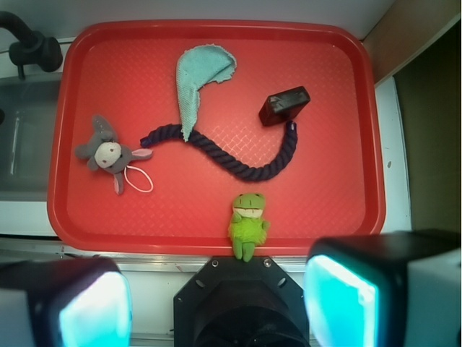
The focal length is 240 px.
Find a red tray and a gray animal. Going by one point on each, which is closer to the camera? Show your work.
Red tray: at (328, 193), depth ≈ 29.4 cm
Gray animal: at (103, 151), depth ≈ 25.8 cm
Depths: 25.8 < 29.4
Closer: gray animal
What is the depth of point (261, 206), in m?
0.270
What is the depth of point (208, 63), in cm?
29.8
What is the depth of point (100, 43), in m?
0.314
